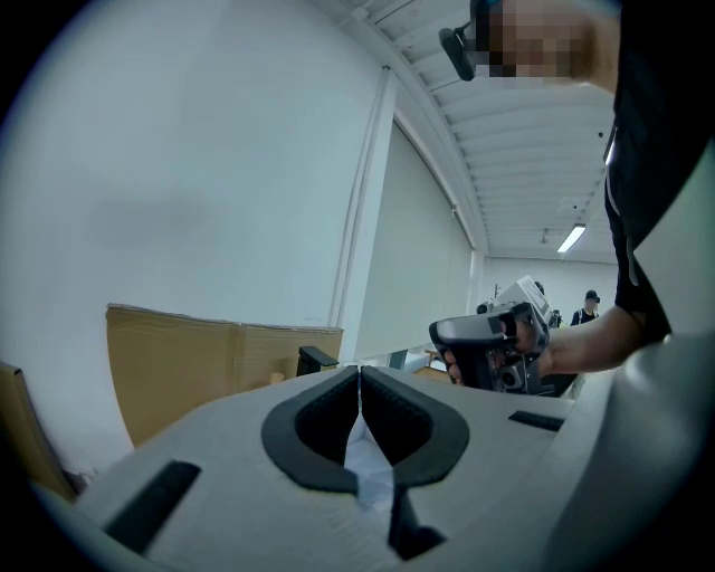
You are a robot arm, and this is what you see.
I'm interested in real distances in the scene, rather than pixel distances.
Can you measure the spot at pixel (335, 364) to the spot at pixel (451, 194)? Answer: It's about 2.421 m.
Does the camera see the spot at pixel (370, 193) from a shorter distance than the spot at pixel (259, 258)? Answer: no
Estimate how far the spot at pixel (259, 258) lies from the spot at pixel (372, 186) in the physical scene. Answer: ~0.501 m
